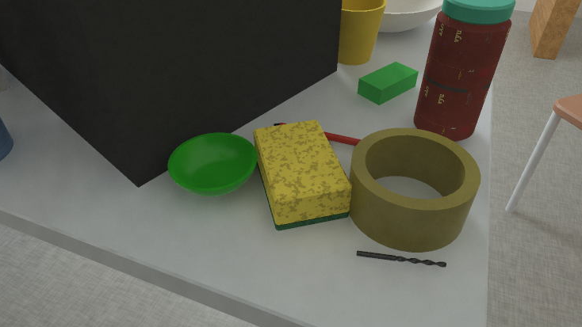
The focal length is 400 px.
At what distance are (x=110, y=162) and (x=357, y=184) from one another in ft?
0.810

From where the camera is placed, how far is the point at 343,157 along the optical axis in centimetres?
40.3

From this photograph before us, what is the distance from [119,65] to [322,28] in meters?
0.252

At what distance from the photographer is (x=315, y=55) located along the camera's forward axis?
0.487 metres

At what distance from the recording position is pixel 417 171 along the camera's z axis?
37.3 centimetres

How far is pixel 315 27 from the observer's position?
463 mm

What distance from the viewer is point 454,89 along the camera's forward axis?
0.375 metres

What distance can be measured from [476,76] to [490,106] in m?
0.124

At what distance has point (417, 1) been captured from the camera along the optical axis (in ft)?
2.201

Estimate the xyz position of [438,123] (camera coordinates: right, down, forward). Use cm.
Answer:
(14.5, -3.9, 40.3)

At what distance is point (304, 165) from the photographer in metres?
0.340

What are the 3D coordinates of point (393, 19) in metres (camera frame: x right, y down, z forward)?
(0.144, -0.202, 0.568)

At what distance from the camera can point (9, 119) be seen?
0.459 metres

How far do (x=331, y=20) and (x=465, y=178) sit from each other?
26.1 centimetres

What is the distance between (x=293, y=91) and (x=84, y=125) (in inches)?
9.19

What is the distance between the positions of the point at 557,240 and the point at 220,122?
4.684 feet

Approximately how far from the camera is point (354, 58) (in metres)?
0.540

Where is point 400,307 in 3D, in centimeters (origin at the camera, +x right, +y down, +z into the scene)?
(7.5, 9.9, 28.3)
